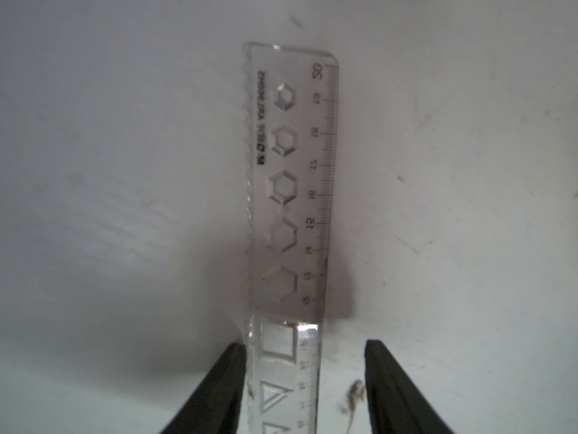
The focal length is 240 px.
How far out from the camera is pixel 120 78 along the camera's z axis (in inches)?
2.49

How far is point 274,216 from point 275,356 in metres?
0.050

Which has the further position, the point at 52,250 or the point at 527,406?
the point at 527,406

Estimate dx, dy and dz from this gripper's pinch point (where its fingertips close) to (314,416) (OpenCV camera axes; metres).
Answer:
(0.004, 0.029, 0.006)

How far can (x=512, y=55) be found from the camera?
0.079 m

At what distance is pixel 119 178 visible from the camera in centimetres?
6.9

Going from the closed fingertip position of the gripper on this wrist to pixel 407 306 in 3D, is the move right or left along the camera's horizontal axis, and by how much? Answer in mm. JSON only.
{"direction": "right", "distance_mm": 43}

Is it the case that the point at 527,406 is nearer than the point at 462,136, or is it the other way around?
the point at 462,136

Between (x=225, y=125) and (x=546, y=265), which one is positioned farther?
(x=546, y=265)

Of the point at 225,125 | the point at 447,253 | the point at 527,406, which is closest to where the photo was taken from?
the point at 225,125

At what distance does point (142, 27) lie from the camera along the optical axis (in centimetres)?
6.1

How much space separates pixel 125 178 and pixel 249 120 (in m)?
0.037

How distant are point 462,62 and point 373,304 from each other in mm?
87

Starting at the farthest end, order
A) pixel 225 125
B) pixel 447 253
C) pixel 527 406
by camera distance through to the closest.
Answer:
1. pixel 527 406
2. pixel 447 253
3. pixel 225 125

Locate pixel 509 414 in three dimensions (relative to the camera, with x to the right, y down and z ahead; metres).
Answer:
(0.130, 0.109, 0.136)

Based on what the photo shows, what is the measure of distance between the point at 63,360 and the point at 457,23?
0.157 meters

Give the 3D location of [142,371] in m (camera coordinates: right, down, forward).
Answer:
(-0.048, 0.048, 0.085)

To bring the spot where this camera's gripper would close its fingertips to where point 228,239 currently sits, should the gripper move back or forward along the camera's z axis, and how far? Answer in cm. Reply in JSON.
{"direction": "back", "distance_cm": 1.7}

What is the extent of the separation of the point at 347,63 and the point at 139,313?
96 mm

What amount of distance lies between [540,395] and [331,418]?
0.138 m

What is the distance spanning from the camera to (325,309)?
0.303 feet

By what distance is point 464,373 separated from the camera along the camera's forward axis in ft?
0.387

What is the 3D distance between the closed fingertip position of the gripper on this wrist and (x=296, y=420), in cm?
3.0

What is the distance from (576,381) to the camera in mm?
142

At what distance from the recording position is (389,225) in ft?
0.289

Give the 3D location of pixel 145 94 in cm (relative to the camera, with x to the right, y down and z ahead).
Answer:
(-3.7, -2.9, 6.5)

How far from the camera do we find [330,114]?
2.86 inches
